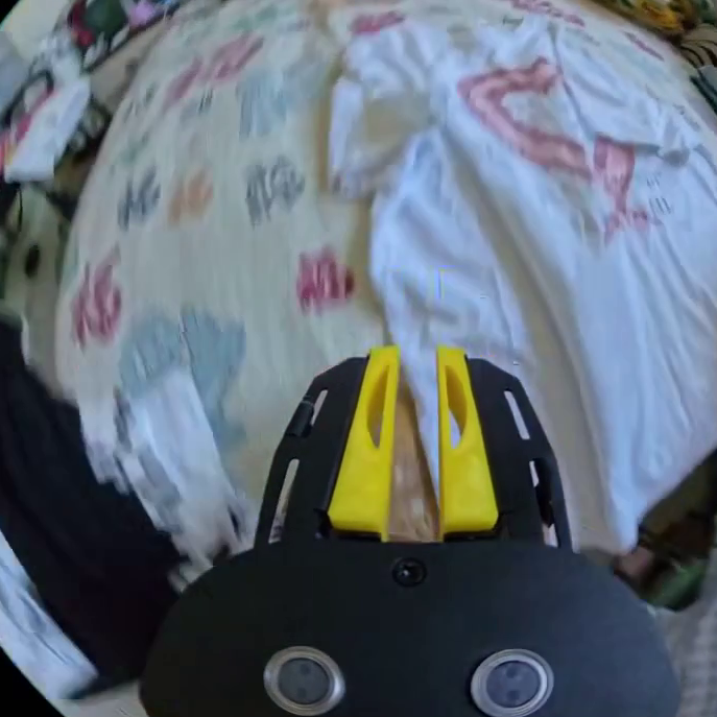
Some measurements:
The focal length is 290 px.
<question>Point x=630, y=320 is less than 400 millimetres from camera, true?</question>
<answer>yes</answer>
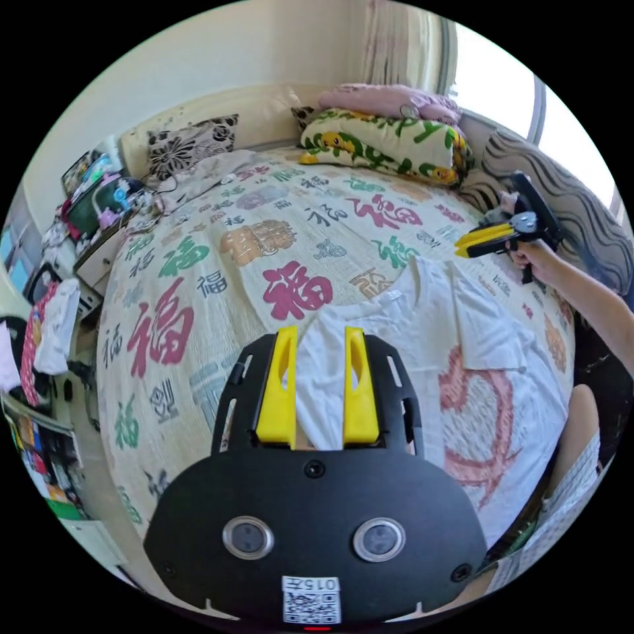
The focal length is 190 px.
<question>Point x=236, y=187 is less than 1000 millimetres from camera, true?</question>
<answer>yes</answer>
